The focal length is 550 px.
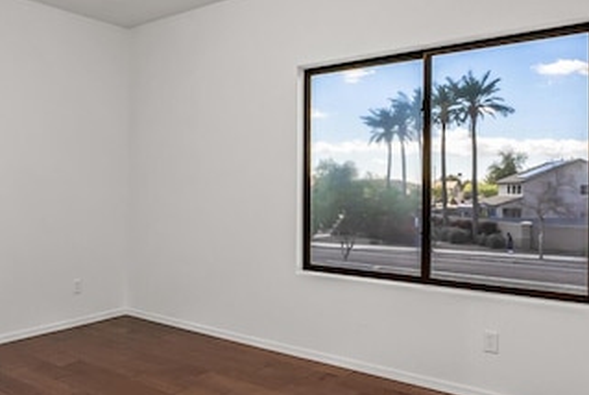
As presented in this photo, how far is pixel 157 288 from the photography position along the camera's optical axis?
5058 mm

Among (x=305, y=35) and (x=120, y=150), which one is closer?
(x=305, y=35)

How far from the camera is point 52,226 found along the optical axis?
462cm

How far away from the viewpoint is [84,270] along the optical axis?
4887 mm

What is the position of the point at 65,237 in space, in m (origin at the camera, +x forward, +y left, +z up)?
(4.73, 2.04, -0.35)

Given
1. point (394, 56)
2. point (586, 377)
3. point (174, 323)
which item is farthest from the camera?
point (174, 323)

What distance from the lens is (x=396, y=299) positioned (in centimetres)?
373

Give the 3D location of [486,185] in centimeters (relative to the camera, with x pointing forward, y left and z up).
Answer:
(362, -118, 8)

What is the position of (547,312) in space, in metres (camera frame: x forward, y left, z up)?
(3.24, -1.37, -0.63)

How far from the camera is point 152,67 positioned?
508 centimetres

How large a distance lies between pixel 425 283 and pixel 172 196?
2.39 m

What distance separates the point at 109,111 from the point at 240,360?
2.65m

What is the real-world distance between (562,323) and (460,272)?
0.65 m

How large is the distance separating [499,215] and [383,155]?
87 centimetres

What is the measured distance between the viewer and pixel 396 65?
3908mm

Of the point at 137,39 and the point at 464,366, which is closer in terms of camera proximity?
the point at 464,366

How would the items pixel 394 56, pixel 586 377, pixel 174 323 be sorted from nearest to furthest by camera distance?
pixel 586 377, pixel 394 56, pixel 174 323

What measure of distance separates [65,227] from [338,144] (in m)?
2.51

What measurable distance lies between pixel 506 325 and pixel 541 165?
0.96 meters

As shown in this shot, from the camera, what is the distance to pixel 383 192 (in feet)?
13.2

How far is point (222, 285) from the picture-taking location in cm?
462

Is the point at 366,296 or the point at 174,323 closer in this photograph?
the point at 366,296

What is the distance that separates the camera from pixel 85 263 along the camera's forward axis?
193 inches
